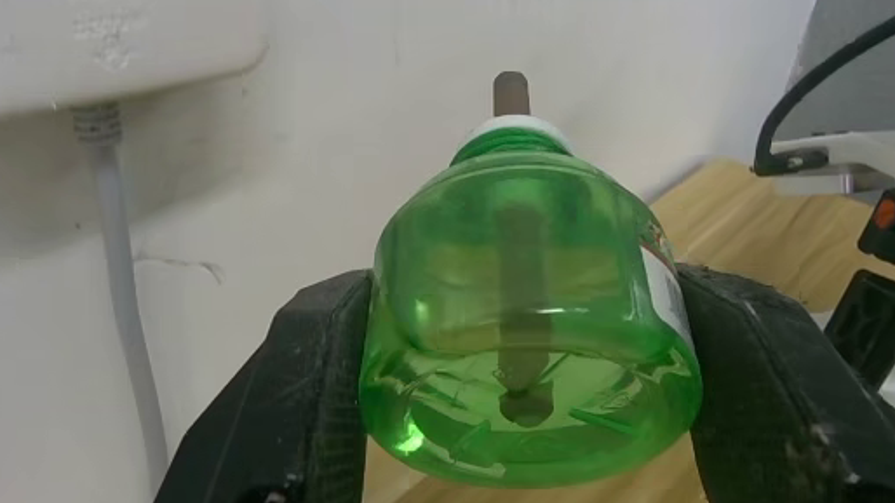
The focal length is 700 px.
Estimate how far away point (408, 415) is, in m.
0.085
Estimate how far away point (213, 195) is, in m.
0.226
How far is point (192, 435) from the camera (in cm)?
6.5
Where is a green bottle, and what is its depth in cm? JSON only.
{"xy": [526, 336], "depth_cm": 7.6}
